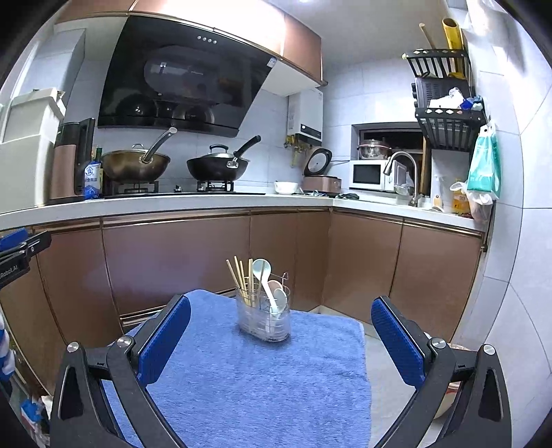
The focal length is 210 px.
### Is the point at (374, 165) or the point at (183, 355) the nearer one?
point at (183, 355)

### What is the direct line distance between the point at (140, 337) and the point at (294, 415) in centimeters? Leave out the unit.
34.7

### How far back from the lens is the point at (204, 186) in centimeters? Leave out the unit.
101.8

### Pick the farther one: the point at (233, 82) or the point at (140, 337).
point at (233, 82)

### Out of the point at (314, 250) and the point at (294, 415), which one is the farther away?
point at (314, 250)

